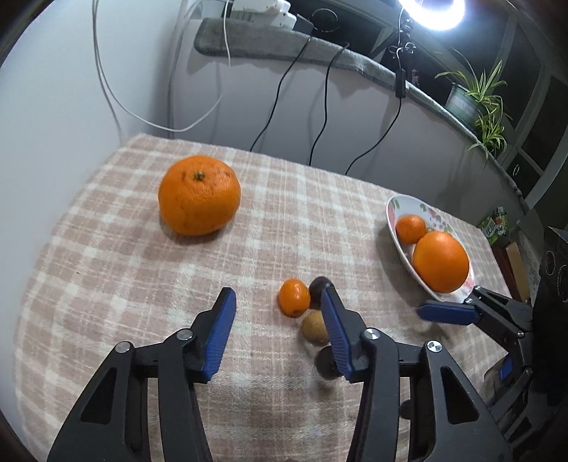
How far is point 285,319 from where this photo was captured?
158mm

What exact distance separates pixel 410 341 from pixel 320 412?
0.116 m

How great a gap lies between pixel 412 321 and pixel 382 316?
0.042 m

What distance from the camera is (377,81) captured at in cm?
33.1

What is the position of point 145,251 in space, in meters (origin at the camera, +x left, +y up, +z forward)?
(0.112, -0.012, 0.156)

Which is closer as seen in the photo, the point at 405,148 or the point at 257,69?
the point at 257,69

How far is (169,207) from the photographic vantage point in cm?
15.1

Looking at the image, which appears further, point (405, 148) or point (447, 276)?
point (405, 148)

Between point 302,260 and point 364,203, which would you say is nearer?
point 302,260

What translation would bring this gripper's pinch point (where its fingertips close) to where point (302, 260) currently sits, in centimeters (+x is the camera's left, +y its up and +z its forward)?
(-2.1, 1.3, 6.8)

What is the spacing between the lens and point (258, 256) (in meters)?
0.188

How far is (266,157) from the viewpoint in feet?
0.944

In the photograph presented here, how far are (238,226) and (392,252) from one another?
0.184 metres

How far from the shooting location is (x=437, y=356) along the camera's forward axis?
0.056 m

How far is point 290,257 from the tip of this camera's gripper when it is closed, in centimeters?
6.9

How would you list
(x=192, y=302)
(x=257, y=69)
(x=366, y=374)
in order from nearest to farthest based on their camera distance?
(x=366, y=374) < (x=192, y=302) < (x=257, y=69)

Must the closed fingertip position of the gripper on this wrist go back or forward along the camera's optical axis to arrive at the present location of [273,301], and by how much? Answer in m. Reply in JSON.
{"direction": "forward", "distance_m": 0.035}

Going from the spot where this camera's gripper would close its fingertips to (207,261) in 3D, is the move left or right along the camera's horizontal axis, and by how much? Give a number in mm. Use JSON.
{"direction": "left", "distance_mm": 58}

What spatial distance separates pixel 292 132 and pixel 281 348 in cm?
43.2

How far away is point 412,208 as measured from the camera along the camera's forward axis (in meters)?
0.280

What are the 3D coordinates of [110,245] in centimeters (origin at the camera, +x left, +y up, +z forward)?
(14.6, -0.7, 14.7)

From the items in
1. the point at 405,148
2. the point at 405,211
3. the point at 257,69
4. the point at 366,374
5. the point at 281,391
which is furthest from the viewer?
the point at 405,148

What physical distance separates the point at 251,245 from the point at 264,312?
0.063 m

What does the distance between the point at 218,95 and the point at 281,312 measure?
0.422 meters

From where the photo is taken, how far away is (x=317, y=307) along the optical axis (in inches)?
6.62

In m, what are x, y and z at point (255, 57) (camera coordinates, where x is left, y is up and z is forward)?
(0.046, 0.335, 0.305)

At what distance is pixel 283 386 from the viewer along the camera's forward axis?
123mm
